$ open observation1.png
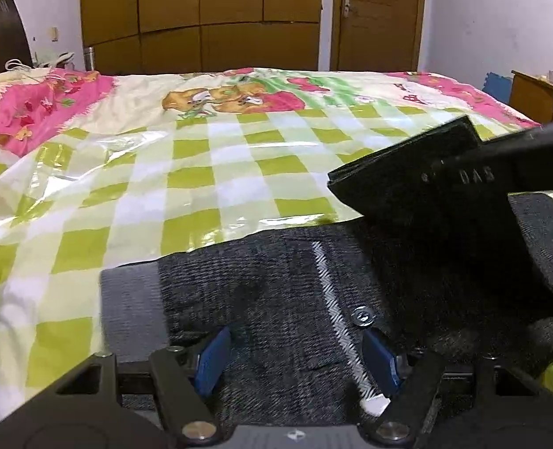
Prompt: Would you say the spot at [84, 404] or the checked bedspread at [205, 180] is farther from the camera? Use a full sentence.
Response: Between the spot at [84, 404] and the checked bedspread at [205, 180], the object deeper in the scene is the checked bedspread at [205, 180].

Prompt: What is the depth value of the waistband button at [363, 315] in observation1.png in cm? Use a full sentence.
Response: The camera sees the waistband button at [363, 315] in observation1.png at a depth of 20.0 cm.

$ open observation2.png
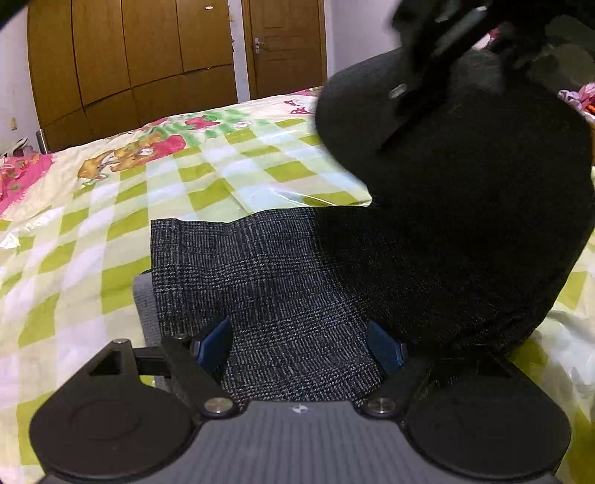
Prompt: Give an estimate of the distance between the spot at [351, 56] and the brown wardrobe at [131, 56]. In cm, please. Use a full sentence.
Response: Taking depth into account, the spot at [351, 56] and the brown wardrobe at [131, 56] are 211.3 cm apart.

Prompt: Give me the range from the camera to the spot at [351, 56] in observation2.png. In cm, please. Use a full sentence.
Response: The spot at [351, 56] in observation2.png has a depth from the camera of 229.8 cm.

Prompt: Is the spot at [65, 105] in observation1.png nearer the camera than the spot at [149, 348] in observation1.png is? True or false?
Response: False

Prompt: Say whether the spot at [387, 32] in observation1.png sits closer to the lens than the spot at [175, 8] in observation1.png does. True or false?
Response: False

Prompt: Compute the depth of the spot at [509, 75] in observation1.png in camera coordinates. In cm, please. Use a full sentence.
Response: Looking through the camera, the spot at [509, 75] in observation1.png is about 179.4 cm away.

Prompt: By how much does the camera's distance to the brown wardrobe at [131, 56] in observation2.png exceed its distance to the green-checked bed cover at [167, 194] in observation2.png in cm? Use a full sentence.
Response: How much farther the brown wardrobe at [131, 56] in observation2.png is than the green-checked bed cover at [167, 194] in observation2.png from the camera: 101.5 cm.

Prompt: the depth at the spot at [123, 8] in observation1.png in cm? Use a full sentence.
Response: The picture puts the spot at [123, 8] in observation1.png at a depth of 171.1 cm.

